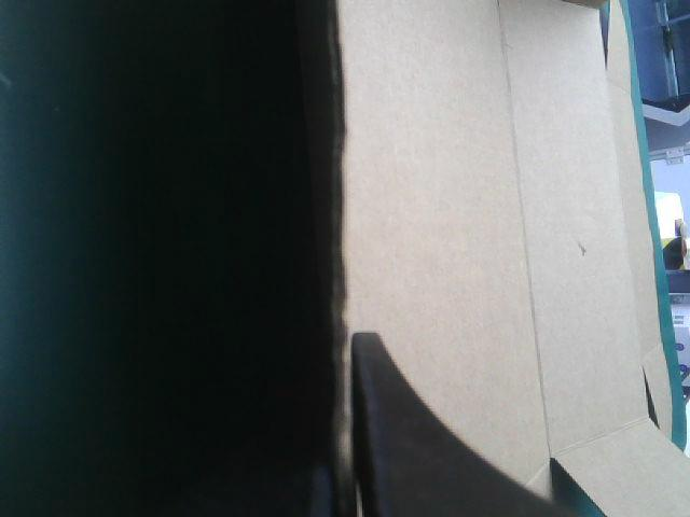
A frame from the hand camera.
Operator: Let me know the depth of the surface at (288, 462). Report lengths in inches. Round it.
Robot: 3 in
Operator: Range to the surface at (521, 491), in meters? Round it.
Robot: 0.06 m
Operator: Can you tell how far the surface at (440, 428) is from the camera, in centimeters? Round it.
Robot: 8 cm
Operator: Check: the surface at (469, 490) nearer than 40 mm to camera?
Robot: No
